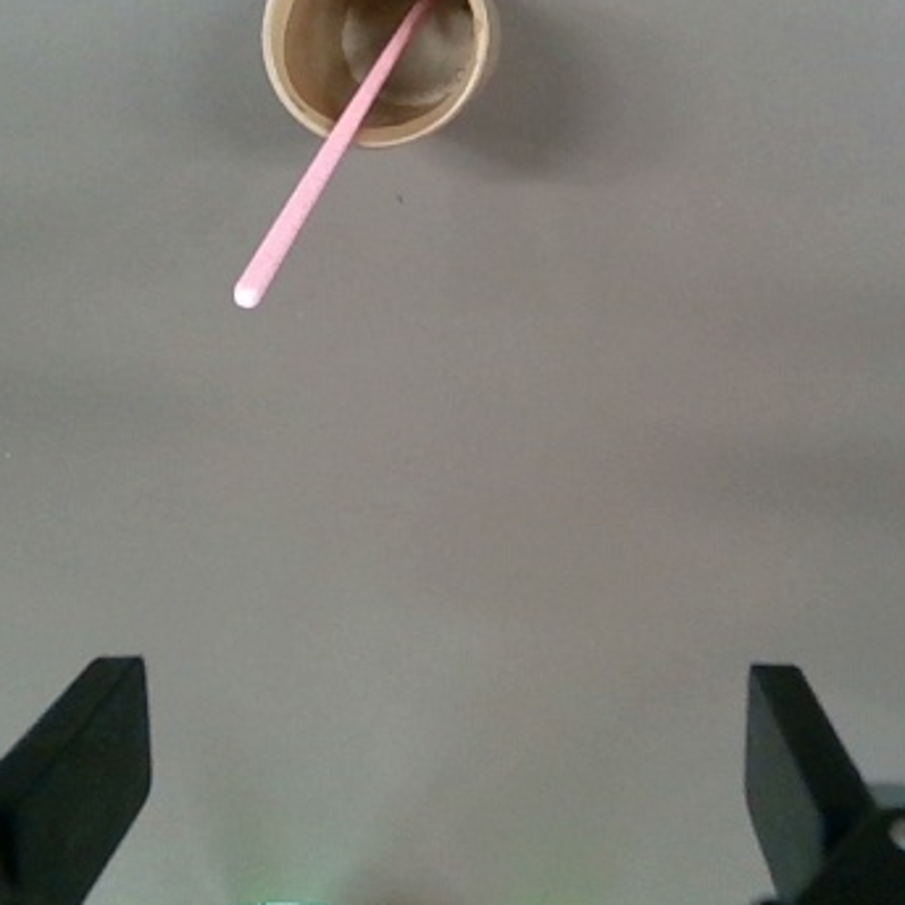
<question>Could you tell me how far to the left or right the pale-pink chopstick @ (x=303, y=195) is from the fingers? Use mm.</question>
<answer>Left 62 mm</answer>
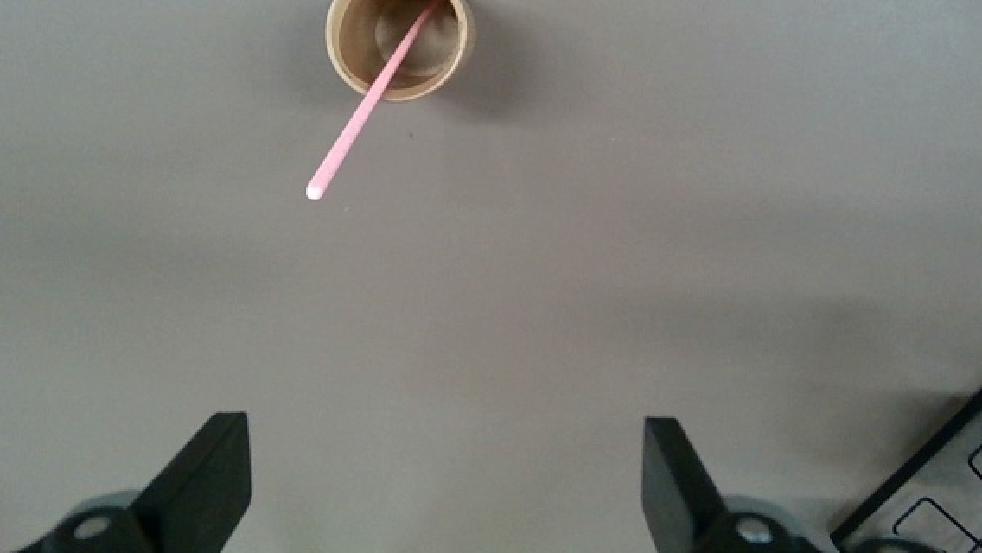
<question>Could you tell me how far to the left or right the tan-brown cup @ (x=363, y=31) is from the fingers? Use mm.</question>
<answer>Left 77 mm</answer>
